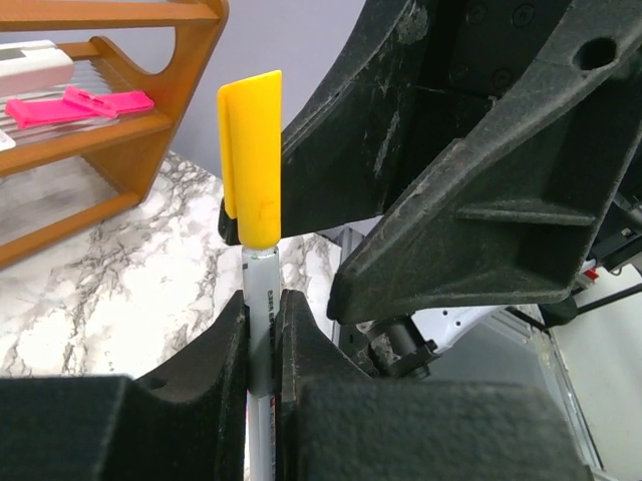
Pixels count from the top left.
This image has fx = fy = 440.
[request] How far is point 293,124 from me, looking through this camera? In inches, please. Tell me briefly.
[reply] 5.1 inches, roughly.
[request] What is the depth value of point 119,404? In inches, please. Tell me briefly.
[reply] Around 1.2 inches.
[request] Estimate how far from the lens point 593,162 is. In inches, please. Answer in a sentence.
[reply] It's about 4.8 inches away.
